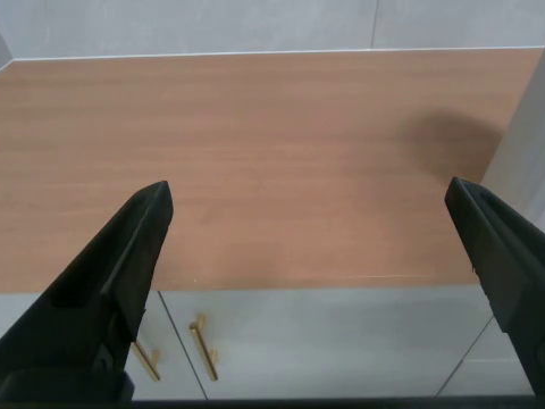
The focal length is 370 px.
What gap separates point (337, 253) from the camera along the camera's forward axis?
1.261ft

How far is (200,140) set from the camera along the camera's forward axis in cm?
55.3

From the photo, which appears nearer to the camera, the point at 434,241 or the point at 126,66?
the point at 434,241

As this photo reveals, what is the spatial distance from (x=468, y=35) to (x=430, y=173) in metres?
0.50

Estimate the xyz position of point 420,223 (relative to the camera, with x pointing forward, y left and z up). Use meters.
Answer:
(0.415, -0.170, -0.021)

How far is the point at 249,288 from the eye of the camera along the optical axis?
0.36 meters

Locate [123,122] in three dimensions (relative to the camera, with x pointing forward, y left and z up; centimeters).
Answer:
(60.0, 23.9, 13.2)

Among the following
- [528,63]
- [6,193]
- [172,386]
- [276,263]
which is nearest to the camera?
[276,263]

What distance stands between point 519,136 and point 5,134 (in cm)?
70.3

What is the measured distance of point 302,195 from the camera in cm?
45.5

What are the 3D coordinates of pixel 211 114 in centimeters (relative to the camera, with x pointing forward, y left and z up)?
(61.1, 9.8, 14.8)

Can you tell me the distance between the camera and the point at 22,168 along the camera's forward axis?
513mm

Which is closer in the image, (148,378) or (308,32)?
(148,378)

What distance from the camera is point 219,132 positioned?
0.57 m

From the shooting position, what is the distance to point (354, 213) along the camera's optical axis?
43.0 cm

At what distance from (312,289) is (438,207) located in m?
0.19

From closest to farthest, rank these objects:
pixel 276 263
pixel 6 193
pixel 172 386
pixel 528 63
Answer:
pixel 276 263 < pixel 6 193 < pixel 172 386 < pixel 528 63

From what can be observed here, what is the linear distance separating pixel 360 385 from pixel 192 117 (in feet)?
1.74

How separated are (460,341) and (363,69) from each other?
0.53 m

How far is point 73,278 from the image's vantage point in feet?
0.28

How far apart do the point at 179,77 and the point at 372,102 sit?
372 millimetres

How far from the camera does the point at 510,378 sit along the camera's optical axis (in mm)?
612

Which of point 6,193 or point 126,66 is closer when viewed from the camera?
point 6,193
